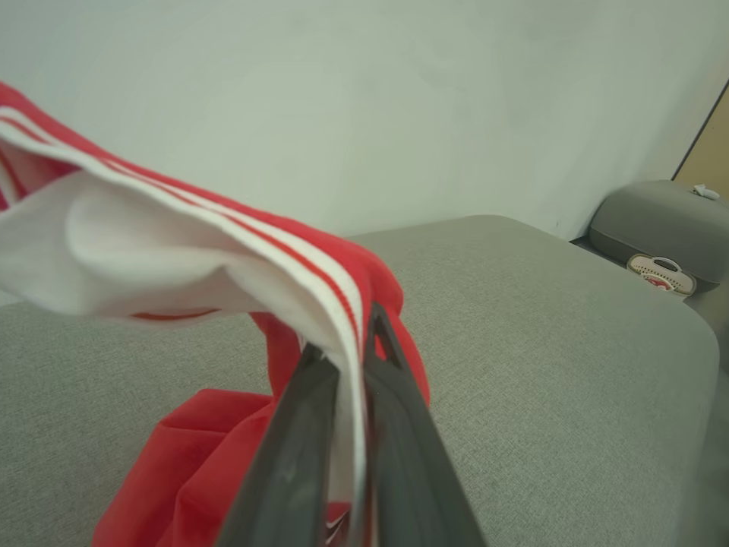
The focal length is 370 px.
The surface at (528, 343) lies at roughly 38 cm from the camera.
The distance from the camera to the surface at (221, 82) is 37 cm.
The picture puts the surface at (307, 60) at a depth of 40 cm.
